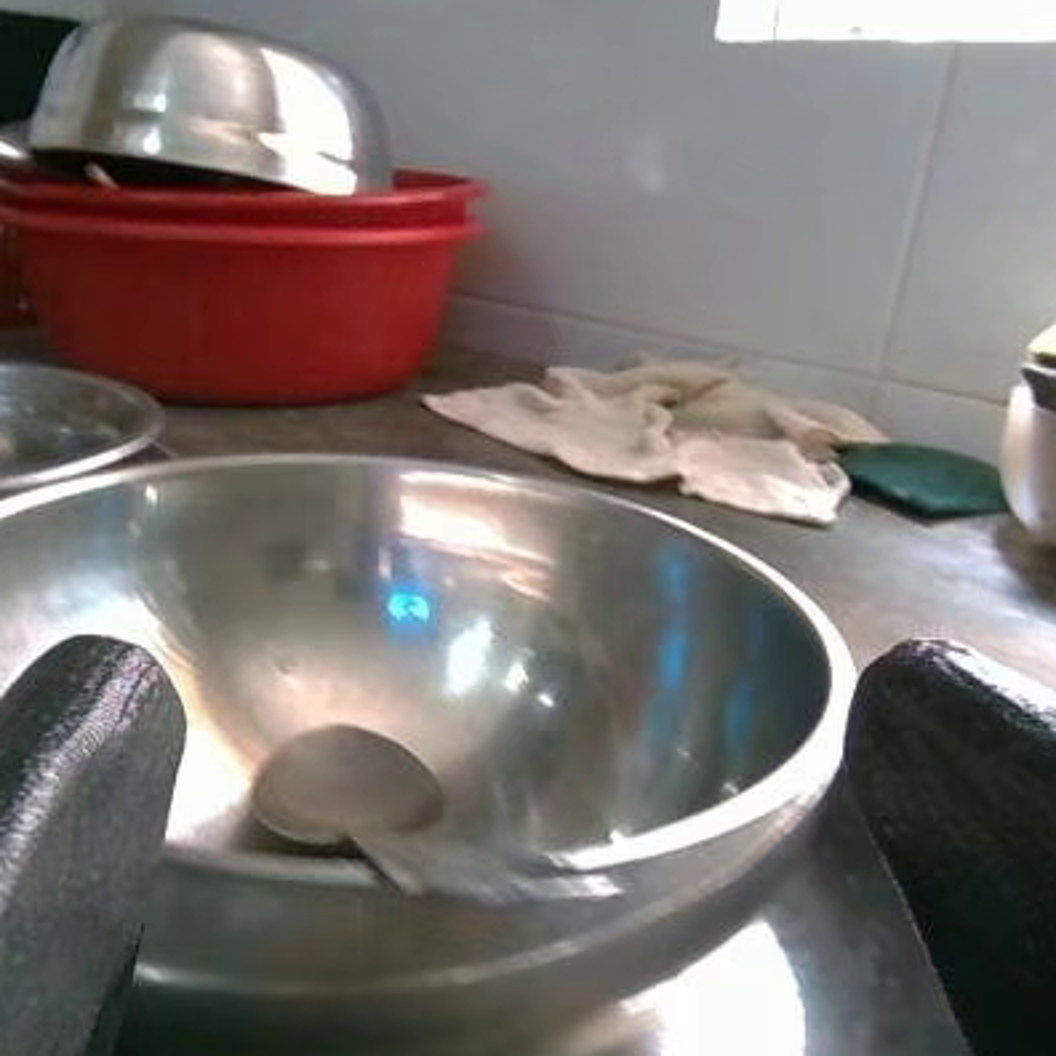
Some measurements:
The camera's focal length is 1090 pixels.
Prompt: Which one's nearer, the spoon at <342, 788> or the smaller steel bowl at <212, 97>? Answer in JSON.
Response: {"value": "spoon"}

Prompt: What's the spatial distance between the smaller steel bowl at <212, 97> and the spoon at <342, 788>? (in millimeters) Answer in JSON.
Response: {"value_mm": 445}

